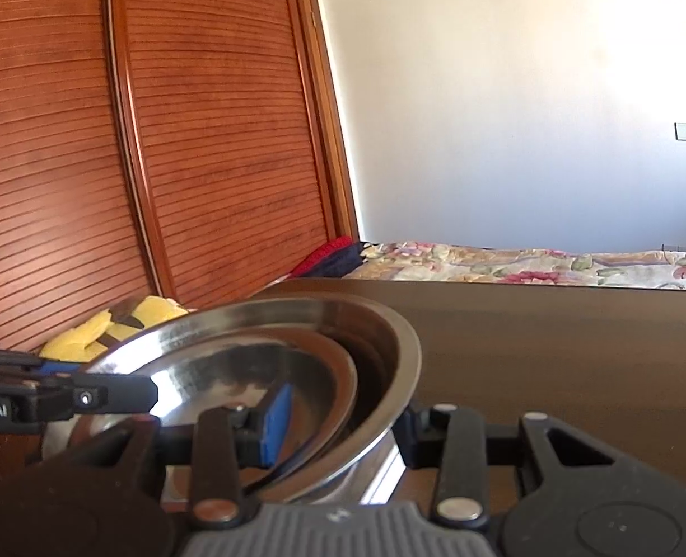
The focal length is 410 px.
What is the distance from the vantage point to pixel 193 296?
3.307 feet

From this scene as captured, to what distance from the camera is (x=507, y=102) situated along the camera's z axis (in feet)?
5.984

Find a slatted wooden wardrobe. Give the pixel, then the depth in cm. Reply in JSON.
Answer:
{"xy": [57, 149], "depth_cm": 71.2}

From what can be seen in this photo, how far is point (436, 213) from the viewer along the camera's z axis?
2246 millimetres

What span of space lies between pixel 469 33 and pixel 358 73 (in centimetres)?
70.0

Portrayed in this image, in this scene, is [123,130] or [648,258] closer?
[123,130]

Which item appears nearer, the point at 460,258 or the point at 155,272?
the point at 155,272

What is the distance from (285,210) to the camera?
4.204 ft

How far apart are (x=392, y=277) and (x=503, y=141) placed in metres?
1.147

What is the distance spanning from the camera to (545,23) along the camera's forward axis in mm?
1557

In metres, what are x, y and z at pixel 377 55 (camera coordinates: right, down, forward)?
(0.194, -1.269, 2.103)

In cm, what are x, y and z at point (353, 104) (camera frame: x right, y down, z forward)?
(6.0, -102.8, 230.1)

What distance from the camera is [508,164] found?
6.334 feet

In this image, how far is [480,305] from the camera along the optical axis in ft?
1.305

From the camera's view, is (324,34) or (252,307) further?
(324,34)

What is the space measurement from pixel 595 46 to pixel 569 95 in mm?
302

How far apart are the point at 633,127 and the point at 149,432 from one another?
7.023ft

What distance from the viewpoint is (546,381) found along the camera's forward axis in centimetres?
25.5
